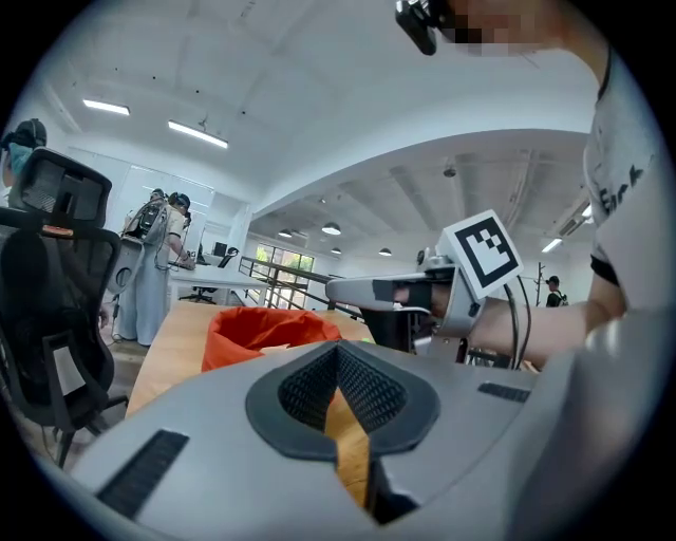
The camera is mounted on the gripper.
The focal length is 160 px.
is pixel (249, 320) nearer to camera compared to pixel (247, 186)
Yes.
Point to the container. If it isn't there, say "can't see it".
(265, 329)
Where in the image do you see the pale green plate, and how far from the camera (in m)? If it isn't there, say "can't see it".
can't see it
